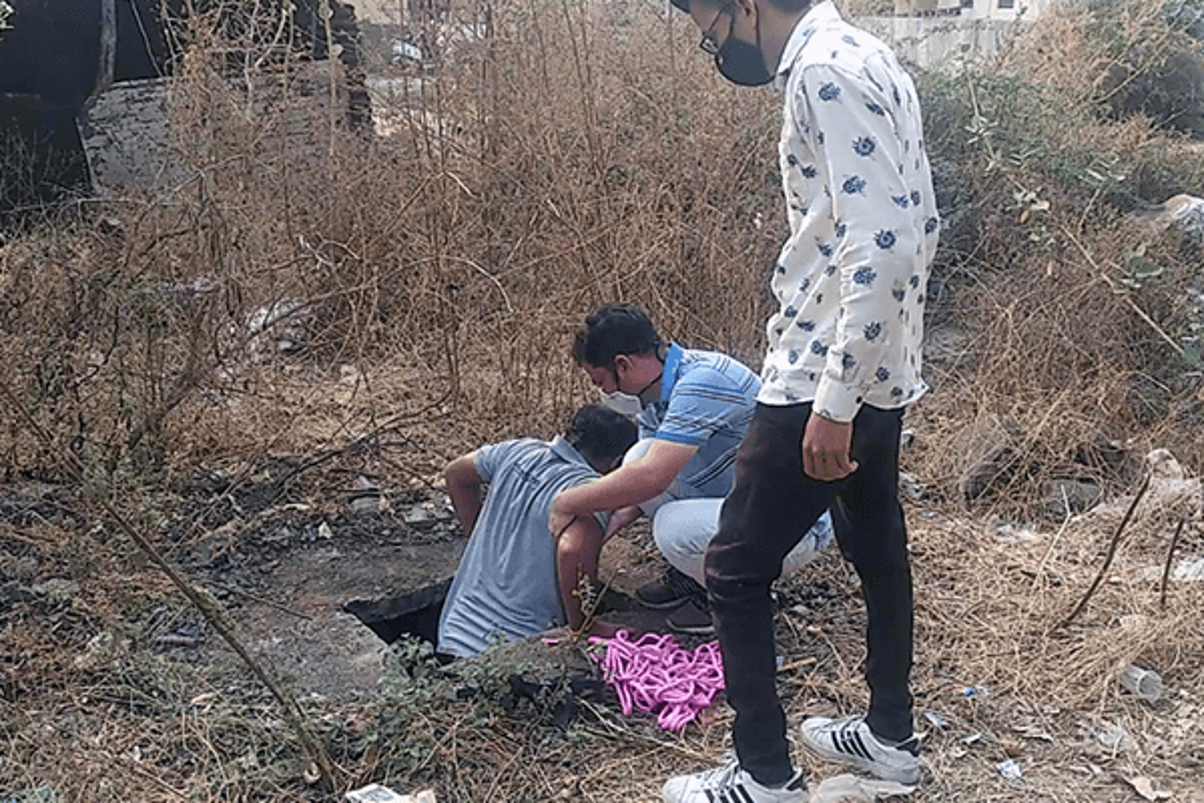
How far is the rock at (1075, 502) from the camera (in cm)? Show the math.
Edge pixels: (1042, 509), (1101, 488)
Physical size: about 23.1 cm
Size in the image = sqrt((1101 - 1042)^2 + (509 - 488)^2) = 63 px
Focal length: about 1190 px
Distance = focal length * physical size / size in the image = 1190 * 23.1 / 63 = 436.3 cm
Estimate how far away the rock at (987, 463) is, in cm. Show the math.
Edge pixels: (1007, 417), (964, 499)
Physical size: about 34.4 cm
Size in the image = sqrt((1007 - 964)^2 + (499 - 417)^2) = 93 px
Distance = focal length * physical size / size in the image = 1190 * 34.4 / 93 = 440.2 cm
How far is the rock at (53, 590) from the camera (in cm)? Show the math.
Edge pixels: (33, 589), (79, 589)
Physical size: about 13.0 cm
Size in the image = 79 - 33 = 46 px
Distance = focal length * physical size / size in the image = 1190 * 13.0 / 46 = 336.3 cm
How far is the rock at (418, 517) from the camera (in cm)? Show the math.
Edge pixels: (402, 515), (438, 515)
Physical size: about 12.7 cm
Size in the image = 438 - 402 = 36 px
Distance = focal length * physical size / size in the image = 1190 * 12.7 / 36 = 419.8 cm
